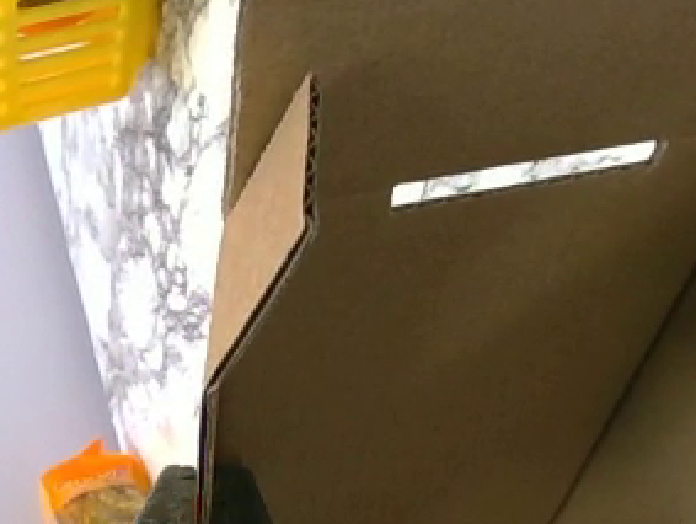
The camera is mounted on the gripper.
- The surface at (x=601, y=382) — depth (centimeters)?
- 17.3cm
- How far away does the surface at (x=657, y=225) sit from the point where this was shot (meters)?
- 0.148m
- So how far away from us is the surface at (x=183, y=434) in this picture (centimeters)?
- 52.1cm
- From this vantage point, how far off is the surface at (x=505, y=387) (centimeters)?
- 16.2cm
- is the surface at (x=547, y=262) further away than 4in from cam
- yes
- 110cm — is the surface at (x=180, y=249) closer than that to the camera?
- yes
